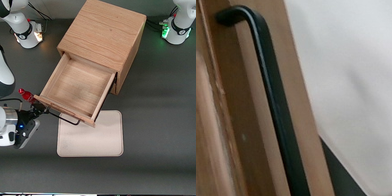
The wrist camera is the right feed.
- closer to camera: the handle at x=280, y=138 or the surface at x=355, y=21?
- the handle at x=280, y=138
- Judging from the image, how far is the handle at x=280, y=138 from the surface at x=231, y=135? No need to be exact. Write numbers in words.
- three centimetres
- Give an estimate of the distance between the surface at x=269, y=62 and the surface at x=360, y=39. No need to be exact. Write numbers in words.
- twenty-nine centimetres
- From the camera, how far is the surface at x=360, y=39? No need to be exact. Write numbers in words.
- forty-eight centimetres
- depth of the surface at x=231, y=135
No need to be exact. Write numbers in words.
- twenty-one centimetres
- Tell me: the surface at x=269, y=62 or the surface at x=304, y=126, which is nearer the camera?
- the surface at x=269, y=62
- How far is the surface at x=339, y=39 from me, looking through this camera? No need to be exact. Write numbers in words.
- fifty centimetres
